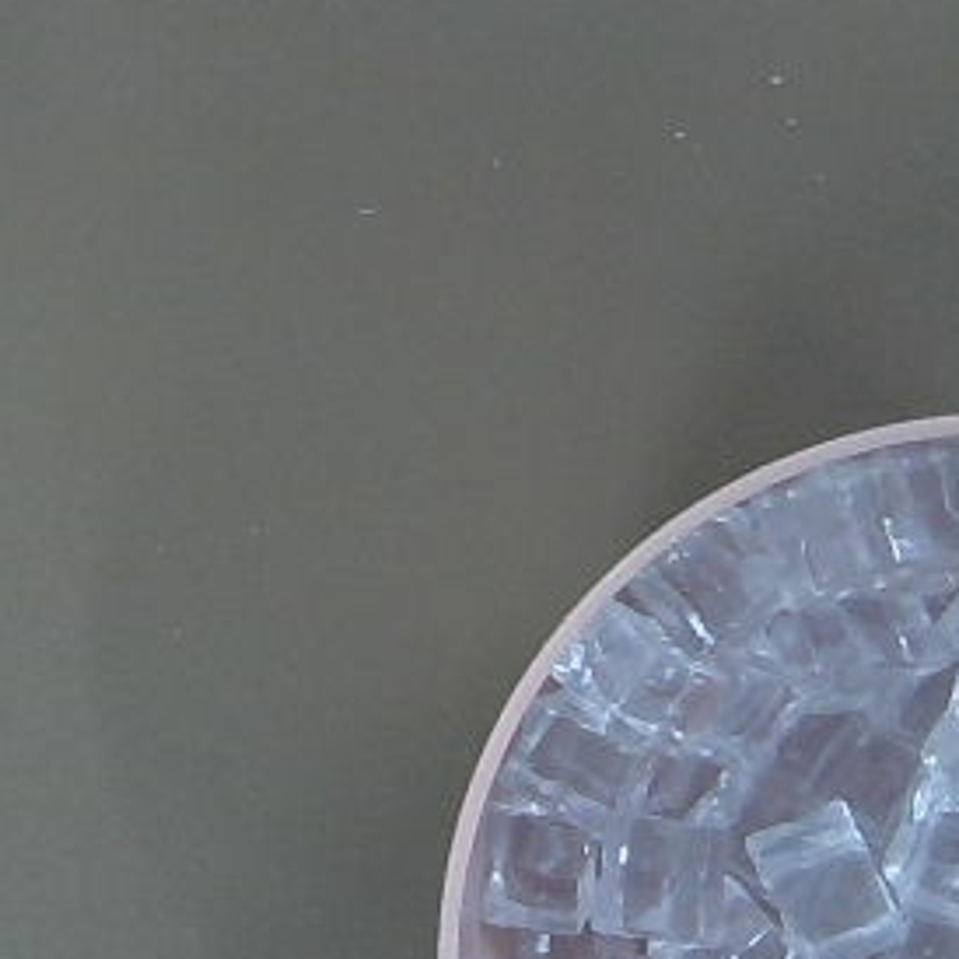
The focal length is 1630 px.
> how wide would u say the glassy ice cube at (827, 890) is
~2.1 cm.
> how far away is the glassy ice cube at (827, 890) from the camera in this shot
~32.1 cm.
